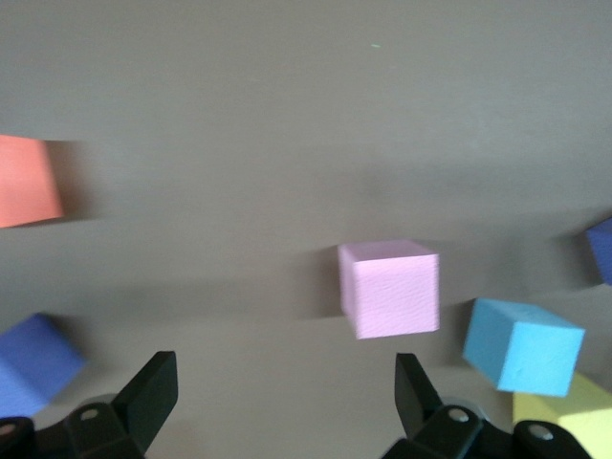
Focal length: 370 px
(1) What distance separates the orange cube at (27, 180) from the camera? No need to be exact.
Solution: 0.26 meters
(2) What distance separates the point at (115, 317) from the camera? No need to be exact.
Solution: 0.32 meters
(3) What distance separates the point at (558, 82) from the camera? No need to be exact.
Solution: 0.32 meters
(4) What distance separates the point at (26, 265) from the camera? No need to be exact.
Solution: 0.31 meters
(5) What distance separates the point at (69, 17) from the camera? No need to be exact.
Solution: 0.28 meters
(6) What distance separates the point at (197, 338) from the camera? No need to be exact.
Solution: 0.33 meters
